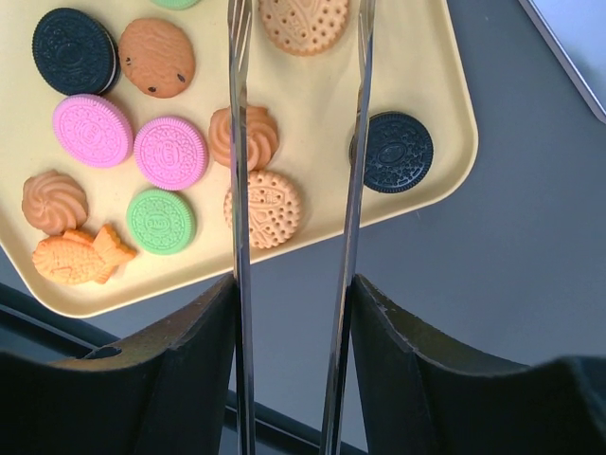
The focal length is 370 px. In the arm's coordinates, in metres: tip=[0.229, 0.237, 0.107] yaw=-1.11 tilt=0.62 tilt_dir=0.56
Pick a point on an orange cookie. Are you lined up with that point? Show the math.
Orange cookie: pixel (275, 201)
Going straight down, the gripper lands at: (305, 225)
Error right in the picture ≈ -0.018 m
Error up in the picture ≈ 0.017 m
Picture right, in the arm's axes = (cos(yaw), sin(yaw)) = (cos(-1.11), sin(-1.11)) = (0.445, -0.896)
Picture up, in the arm's axes = (-sin(yaw), cos(yaw)) = (0.896, 0.445)
Move = error right × picture right + error up × picture up = -0.018 × (0.445, -0.896) + 0.017 × (0.896, 0.445) = (0.007, 0.024) m
New position = tip + move = (0.229, 0.237) + (0.007, 0.024) = (0.236, 0.261) m
Distance to move = √(0.007² + 0.024²) = 0.025 m
Lined up (within 0.02 m)? 0.025 ≥ 0.02, so no
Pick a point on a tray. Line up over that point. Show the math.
Tray: pixel (310, 92)
Going straight down, the gripper lands at: (305, 225)
Error right in the picture ≈ 0.002 m
Error up in the picture ≈ 0.080 m
Picture right, in the arm's axes = (cos(yaw), sin(yaw)) = (cos(-1.11), sin(-1.11)) = (0.445, -0.896)
Picture up, in the arm's axes = (-sin(yaw), cos(yaw)) = (0.896, 0.445)
Move = error right × picture right + error up × picture up = 0.002 × (0.445, -0.896) + 0.080 × (0.896, 0.445) = (0.073, 0.034) m
New position = tip + move = (0.229, 0.237) + (0.073, 0.034) = (0.302, 0.271) m
Distance to move = √(0.073² + 0.034²) = 0.081 m
Lined up before the move (within 0.02 m)? 0.081 ≥ 0.02, so no
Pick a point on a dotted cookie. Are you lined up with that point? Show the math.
Dotted cookie: pixel (154, 47)
Going straight down, the gripper lands at: (305, 225)
Error right in the picture ≈ -0.086 m
Error up in the picture ≈ 0.103 m
Picture right, in the arm's axes = (cos(yaw), sin(yaw)) = (cos(-1.11), sin(-1.11)) = (0.445, -0.896)
Picture up, in the arm's axes = (-sin(yaw), cos(yaw)) = (0.896, 0.445)
Move = error right × picture right + error up × picture up = -0.086 × (0.445, -0.896) + 0.103 × (0.896, 0.445) = (0.054, 0.123) m
New position = tip + move = (0.229, 0.237) + (0.054, 0.123) = (0.283, 0.360) m
Distance to move = √(0.054² + 0.123²) = 0.134 m
Lined up (within 0.02 m)? 0.134 ≥ 0.02, so no
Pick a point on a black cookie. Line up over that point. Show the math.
Black cookie: pixel (74, 51)
Going straight down, the gripper lands at: (305, 225)
Error right in the picture ≈ -0.130 m
Error up in the picture ≈ 0.100 m
Picture right, in the arm's axes = (cos(yaw), sin(yaw)) = (cos(-1.11), sin(-1.11)) = (0.445, -0.896)
Picture up, in the arm's axes = (-sin(yaw), cos(yaw)) = (0.896, 0.445)
Move = error right × picture right + error up × picture up = -0.130 × (0.445, -0.896) + 0.100 × (0.896, 0.445) = (0.032, 0.161) m
New position = tip + move = (0.229, 0.237) + (0.032, 0.161) = (0.261, 0.398) m
Distance to move = √(0.032² + 0.161²) = 0.164 m
Lined up before the move (within 0.02 m)? 0.164 ≥ 0.02, so no
